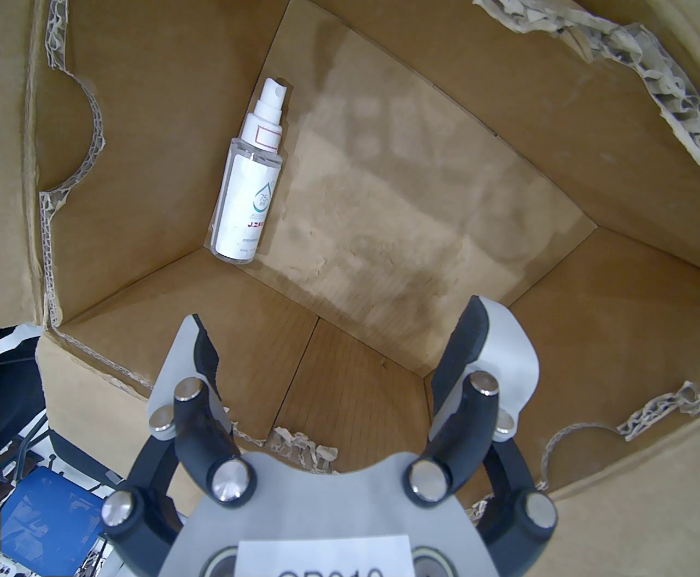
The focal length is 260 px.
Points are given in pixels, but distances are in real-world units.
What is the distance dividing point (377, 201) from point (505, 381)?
0.585ft

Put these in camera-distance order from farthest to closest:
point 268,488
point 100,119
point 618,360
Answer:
point 618,360, point 100,119, point 268,488

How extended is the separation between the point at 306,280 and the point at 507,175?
0.652ft

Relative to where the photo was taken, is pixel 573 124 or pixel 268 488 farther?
pixel 573 124

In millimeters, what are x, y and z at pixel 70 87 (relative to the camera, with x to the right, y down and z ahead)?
(-100, -73, 86)

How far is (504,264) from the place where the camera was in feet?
0.751

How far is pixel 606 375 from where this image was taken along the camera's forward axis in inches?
5.42

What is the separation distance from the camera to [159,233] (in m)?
0.194

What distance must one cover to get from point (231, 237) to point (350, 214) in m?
0.105

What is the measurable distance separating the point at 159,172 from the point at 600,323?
292 mm

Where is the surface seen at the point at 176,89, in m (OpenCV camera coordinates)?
(-0.085, -0.101, 0.129)

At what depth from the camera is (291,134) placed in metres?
0.209

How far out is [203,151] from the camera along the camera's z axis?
182mm

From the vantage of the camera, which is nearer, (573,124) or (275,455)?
(573,124)

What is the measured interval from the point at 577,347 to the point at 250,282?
0.256 m

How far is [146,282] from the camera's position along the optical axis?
18.5 centimetres

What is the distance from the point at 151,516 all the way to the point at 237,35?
0.705 feet

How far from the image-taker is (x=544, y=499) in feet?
0.202

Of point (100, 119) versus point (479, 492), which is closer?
point (100, 119)

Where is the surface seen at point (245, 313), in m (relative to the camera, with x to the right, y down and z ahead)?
(-0.078, 0.024, 0.216)

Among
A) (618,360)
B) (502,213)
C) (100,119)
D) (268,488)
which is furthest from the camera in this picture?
(502,213)

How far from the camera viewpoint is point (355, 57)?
0.178 meters

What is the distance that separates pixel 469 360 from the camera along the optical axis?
0.081m
